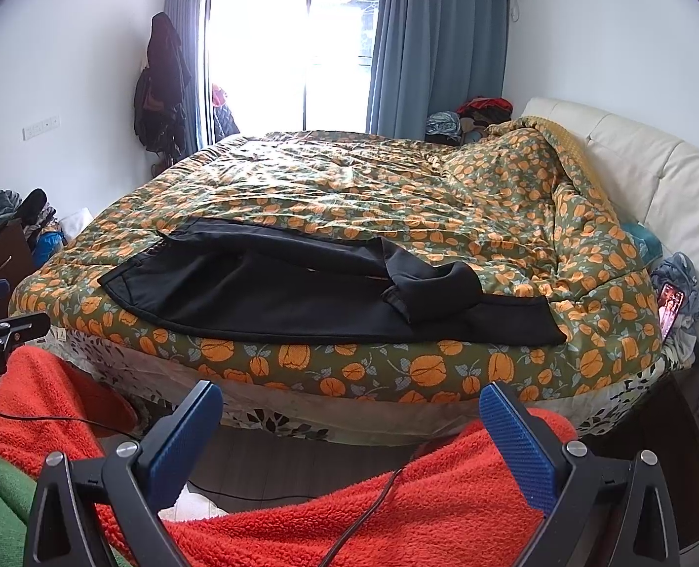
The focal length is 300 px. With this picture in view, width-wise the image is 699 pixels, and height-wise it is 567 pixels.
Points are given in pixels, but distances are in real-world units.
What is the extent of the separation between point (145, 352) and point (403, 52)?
2662mm

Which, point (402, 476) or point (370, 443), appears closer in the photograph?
point (402, 476)

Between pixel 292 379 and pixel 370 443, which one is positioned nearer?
pixel 292 379

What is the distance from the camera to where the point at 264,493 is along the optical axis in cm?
62.4

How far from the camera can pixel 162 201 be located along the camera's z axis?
2.912 feet

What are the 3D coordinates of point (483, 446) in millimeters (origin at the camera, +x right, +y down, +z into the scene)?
(131, 158, 245)

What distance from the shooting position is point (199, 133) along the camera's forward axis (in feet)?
8.56

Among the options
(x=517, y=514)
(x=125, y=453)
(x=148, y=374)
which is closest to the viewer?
(x=125, y=453)

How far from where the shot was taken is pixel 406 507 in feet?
0.61

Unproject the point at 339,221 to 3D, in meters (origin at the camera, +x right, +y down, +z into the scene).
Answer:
(-0.025, -0.163, 0.788)

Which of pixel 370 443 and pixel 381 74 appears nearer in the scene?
pixel 370 443

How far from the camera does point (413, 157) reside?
58.64 inches

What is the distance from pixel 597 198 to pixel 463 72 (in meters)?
2.17

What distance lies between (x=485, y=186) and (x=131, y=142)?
2.85m

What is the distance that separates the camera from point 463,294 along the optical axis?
18.40 inches

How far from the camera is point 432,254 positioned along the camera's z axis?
68.6cm

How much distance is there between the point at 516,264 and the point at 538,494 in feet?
2.31

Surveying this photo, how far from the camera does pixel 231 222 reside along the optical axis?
75.3 centimetres

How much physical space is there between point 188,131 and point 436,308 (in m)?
3.01

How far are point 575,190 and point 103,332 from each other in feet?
4.42

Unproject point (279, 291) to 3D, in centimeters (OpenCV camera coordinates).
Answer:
(-12.1, 1.3, 51.8)

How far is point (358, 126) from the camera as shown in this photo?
2.65m

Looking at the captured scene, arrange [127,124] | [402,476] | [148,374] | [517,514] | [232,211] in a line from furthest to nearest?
1. [127,124]
2. [232,211]
3. [148,374]
4. [402,476]
5. [517,514]
